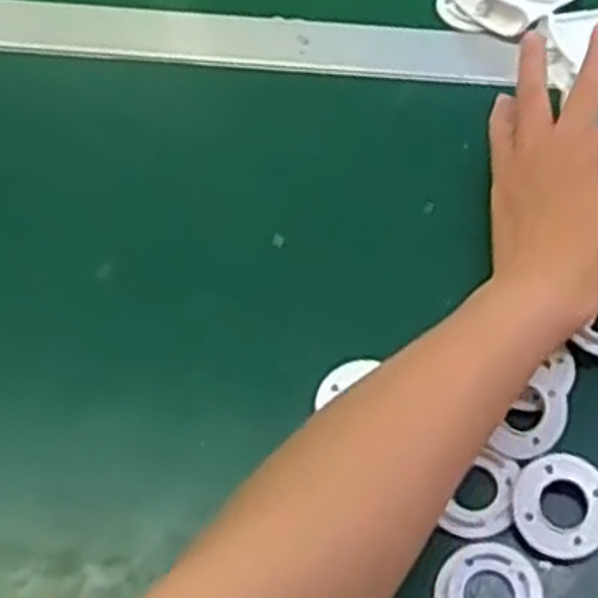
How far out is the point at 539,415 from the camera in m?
0.444

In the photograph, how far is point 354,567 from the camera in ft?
1.022

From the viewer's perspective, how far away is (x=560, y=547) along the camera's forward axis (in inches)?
16.39

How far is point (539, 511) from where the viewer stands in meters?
0.422

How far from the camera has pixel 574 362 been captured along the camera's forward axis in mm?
462

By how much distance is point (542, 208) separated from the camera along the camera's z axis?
1.445 feet

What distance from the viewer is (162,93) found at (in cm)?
58.2

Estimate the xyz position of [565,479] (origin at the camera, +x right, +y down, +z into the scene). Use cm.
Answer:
(11.7, 8.0, 42.6)

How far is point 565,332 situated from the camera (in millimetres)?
416

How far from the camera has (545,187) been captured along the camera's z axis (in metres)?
0.444

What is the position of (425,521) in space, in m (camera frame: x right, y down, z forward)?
(0.044, 0.077, 0.345)
